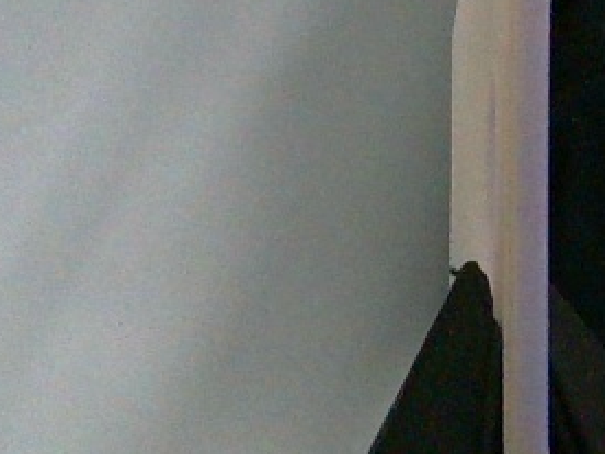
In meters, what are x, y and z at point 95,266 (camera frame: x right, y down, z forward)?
(-0.065, 0.012, 0.293)

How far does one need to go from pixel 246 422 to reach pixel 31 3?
157 millimetres

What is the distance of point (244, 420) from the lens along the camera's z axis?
28.3 centimetres

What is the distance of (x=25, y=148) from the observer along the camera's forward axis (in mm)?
301

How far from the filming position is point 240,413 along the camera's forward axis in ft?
0.929

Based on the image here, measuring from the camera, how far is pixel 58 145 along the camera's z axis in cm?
30.0

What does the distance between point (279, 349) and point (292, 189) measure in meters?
0.050

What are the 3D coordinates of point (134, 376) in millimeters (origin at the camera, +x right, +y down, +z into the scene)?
(-51, 46, 287)

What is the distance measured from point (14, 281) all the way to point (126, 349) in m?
0.044

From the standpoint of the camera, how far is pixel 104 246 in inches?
11.55

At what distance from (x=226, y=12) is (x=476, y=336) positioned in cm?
23.0

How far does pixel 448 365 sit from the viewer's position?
0.259ft

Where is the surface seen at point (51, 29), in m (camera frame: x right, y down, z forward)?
(-0.085, -0.067, 0.303)

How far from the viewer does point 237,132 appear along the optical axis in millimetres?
290

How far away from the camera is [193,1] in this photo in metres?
0.295

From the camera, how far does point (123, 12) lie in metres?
0.300

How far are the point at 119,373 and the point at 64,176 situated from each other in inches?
2.63
